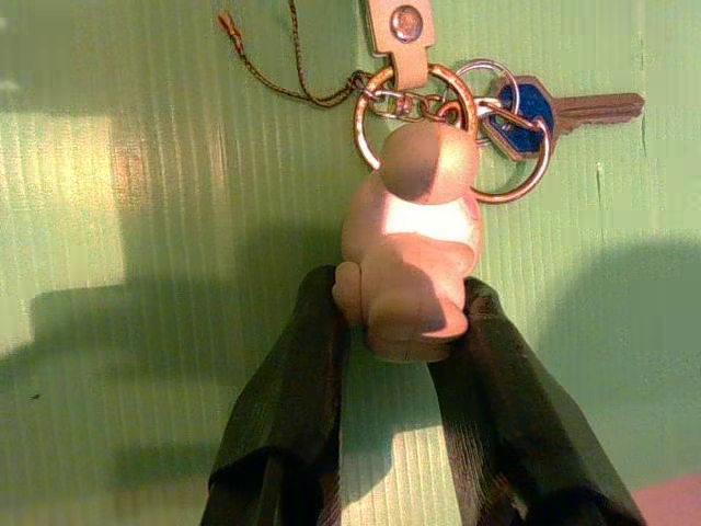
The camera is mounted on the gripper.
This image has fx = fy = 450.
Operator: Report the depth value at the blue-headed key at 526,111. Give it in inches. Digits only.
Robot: 4.3
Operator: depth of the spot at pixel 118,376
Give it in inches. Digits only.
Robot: 3.7
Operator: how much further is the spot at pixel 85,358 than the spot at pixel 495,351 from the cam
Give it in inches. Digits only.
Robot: 0.8
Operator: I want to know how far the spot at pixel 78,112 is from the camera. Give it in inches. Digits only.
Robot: 3.5
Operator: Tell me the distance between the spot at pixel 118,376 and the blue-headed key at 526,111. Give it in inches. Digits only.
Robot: 4.4
